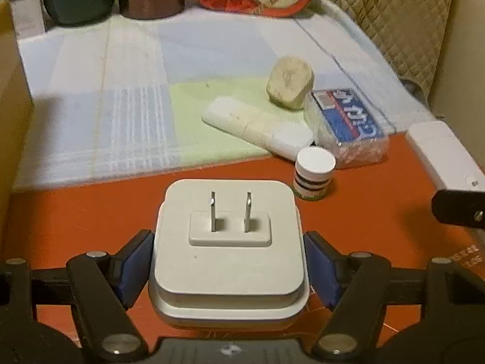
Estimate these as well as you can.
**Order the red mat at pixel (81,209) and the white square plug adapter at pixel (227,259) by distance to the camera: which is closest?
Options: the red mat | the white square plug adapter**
the white square plug adapter

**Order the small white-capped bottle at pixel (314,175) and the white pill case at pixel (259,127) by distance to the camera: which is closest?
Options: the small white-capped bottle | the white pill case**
the small white-capped bottle

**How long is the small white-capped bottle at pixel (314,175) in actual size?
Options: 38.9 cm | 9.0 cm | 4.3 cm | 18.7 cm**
4.3 cm

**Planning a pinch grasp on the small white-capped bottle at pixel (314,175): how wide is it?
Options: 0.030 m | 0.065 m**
0.030 m

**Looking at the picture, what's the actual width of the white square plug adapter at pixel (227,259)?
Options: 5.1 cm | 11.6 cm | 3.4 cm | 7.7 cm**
5.1 cm

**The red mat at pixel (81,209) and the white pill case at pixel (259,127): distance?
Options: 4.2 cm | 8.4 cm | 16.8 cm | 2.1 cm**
16.8 cm

